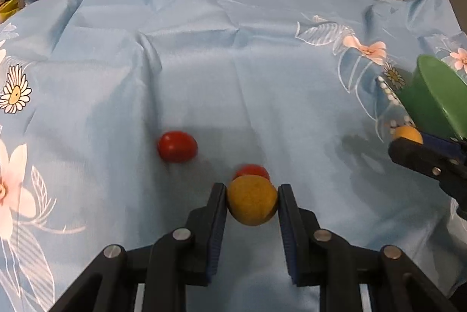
how wide the tan round fruit near (250, 195) is (centimetres)? Reply in plain English.
Answer: It's about 2.3 cm across.
What is the true 3D distance from the small red fruit near (177, 147) to the blue floral cloth near (177, 27) (centimetres)? Reply in plain English.
Answer: Straight line: 14.1 cm.
